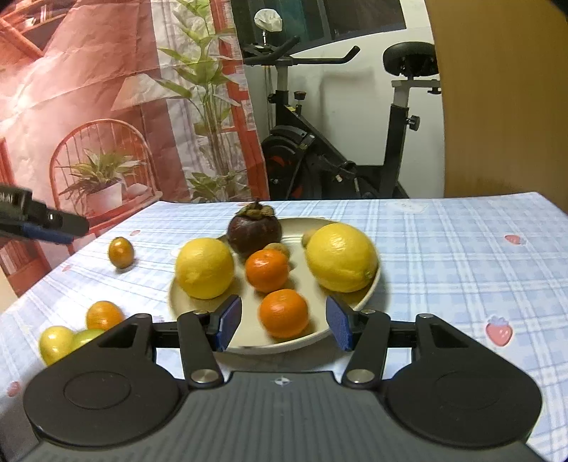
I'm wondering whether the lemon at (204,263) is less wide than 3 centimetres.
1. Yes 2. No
2. No
